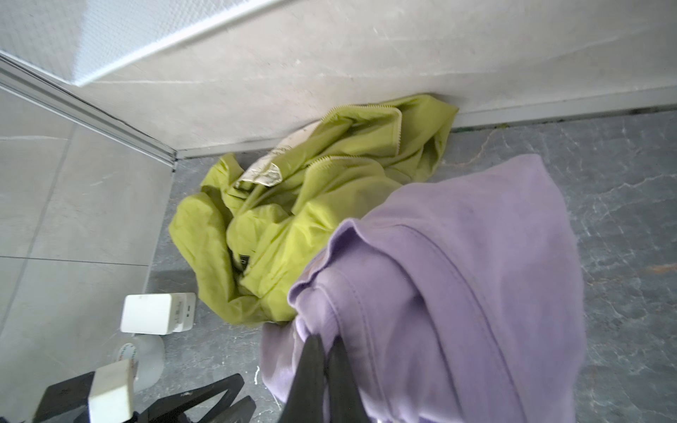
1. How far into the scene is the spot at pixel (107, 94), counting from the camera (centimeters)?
45.3 centimeters
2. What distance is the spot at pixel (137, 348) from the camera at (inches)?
17.9 inches
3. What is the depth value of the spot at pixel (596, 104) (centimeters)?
30.2 centimeters
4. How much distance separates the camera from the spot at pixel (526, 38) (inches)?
9.9 inches
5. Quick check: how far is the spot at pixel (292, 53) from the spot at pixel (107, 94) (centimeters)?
39.8 centimeters
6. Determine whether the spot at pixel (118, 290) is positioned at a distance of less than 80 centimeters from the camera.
Yes
